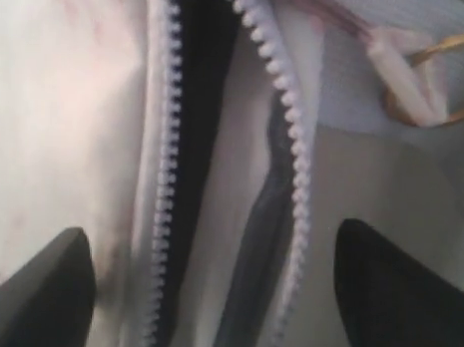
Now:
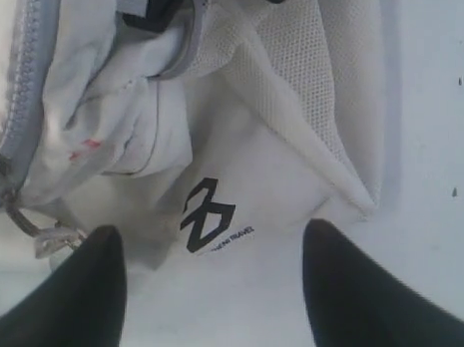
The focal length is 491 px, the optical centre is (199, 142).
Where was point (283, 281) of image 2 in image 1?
out of view
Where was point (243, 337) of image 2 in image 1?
out of view
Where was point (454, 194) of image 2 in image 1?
out of view
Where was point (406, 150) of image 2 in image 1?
out of view
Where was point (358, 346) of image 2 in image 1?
on the gripper
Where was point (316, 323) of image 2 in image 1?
on the gripper
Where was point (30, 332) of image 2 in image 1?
on the gripper
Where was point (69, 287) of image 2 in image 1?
on the gripper
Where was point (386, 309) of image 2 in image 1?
on the gripper
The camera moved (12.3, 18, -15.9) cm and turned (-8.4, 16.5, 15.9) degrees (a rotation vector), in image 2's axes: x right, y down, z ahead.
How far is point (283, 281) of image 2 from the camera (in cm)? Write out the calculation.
In image 1: out of view, so can't triangulate
Depth by eye ≈ 28.6 cm
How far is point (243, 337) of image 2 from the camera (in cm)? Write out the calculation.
In image 1: out of view, so can't triangulate
Depth by eye ≈ 29.6 cm
